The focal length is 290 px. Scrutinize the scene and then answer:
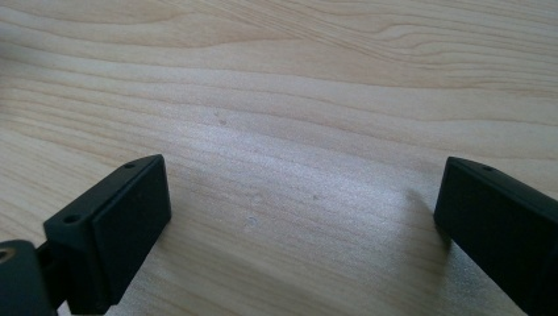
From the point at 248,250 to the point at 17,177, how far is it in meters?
0.088

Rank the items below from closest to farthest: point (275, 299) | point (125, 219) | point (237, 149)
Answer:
point (125, 219)
point (275, 299)
point (237, 149)

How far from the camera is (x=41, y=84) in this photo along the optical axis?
121 mm

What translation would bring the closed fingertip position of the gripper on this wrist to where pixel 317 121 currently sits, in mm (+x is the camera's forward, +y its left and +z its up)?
(0, -7, 21)

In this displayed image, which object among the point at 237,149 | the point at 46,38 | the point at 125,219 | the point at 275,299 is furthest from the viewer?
the point at 46,38

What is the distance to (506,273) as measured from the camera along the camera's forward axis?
66mm

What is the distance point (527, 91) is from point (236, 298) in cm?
14.1

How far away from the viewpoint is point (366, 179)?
102 millimetres

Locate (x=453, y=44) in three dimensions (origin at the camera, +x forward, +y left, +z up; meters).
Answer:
(0.131, -0.081, 0.052)

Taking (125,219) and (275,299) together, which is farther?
(275,299)

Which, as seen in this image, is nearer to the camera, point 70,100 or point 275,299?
point 275,299

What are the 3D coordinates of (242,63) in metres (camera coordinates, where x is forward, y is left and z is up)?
(0.125, 0.016, 0.041)

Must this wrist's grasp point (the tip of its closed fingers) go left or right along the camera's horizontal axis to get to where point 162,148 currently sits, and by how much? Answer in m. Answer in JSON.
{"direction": "left", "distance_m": 0.052}

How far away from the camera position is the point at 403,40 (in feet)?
0.433

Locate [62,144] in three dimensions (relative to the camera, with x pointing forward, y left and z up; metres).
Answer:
(0.108, 0.082, 0.005)

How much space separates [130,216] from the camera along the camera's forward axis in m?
0.066

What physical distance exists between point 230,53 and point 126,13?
2.33 inches

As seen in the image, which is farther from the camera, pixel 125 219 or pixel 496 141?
pixel 496 141

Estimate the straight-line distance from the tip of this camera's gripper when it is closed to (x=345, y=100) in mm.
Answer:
35

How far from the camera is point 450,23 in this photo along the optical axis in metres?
0.137

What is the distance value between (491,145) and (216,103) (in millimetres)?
108

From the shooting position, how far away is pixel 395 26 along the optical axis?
136mm

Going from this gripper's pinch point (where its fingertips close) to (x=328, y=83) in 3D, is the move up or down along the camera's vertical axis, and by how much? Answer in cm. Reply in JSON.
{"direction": "up", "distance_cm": 3.8}

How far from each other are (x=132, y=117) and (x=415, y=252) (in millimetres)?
114

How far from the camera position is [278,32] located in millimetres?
134

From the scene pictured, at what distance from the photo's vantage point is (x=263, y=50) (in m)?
0.129

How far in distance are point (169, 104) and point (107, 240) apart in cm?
7.0
